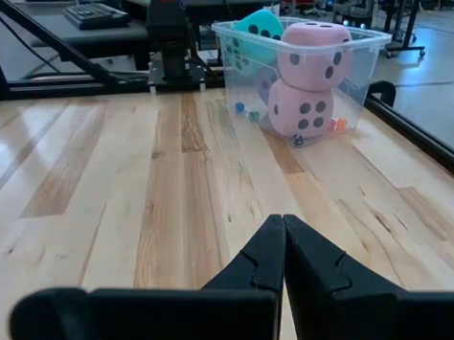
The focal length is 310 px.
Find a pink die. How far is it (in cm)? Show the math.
Pixel: (301, 109)
Edge pixels: (268, 104), (330, 118)
Apparent size = sqrt((330 - 268)^2 + (118 - 104)^2) = 64 px
True size: about 10.0 cm
Depth = focal length * true size / apparent size = 310 * 10.0 / 64 = 48.4 cm
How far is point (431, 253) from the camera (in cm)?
30.1
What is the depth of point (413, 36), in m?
4.917
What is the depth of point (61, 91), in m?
0.654
